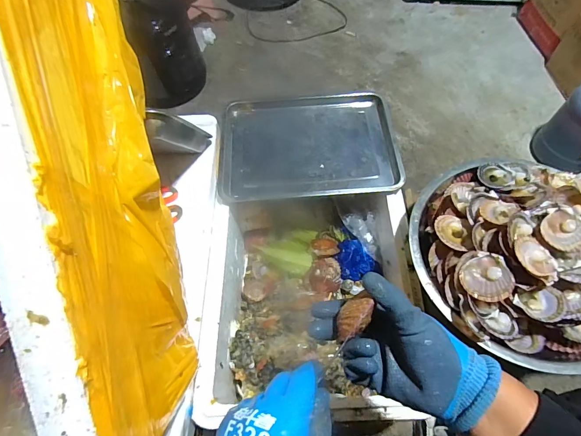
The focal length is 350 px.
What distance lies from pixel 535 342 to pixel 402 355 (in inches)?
13.04

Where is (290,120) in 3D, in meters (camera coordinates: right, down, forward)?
(0.001, -0.233, 0.830)

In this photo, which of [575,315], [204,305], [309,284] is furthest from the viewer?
[309,284]

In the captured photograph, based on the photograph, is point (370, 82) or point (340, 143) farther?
point (370, 82)

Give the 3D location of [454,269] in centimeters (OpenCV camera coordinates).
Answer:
(25.2, 7.9, 51.8)

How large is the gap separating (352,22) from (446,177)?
3.745ft

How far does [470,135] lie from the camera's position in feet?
3.71

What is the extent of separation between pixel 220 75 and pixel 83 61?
1.05 meters

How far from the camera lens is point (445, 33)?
1.41 metres

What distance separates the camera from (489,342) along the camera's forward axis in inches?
18.96

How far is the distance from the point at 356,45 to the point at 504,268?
1.19 metres

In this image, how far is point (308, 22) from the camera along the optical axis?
1479 mm

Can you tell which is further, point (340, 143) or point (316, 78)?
point (316, 78)

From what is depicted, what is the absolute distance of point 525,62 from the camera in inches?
51.80

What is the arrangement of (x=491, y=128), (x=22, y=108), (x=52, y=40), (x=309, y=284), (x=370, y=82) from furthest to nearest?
(x=370, y=82)
(x=491, y=128)
(x=309, y=284)
(x=52, y=40)
(x=22, y=108)

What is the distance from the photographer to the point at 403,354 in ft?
1.03

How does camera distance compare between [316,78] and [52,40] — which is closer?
[52,40]

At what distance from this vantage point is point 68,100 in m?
0.32

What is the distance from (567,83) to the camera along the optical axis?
1145mm

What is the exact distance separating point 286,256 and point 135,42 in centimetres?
75.8

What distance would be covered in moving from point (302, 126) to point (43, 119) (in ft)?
1.96

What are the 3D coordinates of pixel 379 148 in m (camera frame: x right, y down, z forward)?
(0.201, -0.155, 0.767)

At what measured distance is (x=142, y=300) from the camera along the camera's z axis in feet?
1.30
